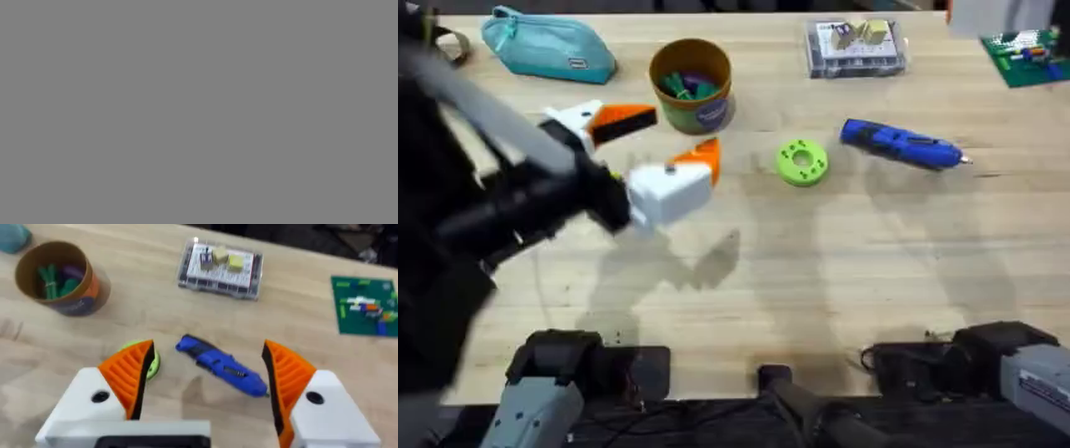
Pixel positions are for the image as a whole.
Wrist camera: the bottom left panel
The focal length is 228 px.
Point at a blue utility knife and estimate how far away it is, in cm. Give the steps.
Position in the image: (223, 366)
Edges: (180, 339), (266, 392)
Apparent span = √((266 - 180)² + (392 - 339)²) = 101 px
Actual span ≈ 20.0 cm
Distance = focal length × actual span / apparent span = 228 × 20.0 / 101 = 45.1 cm
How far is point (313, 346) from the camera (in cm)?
51.6
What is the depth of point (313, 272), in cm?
57.8
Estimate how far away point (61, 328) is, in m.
0.503
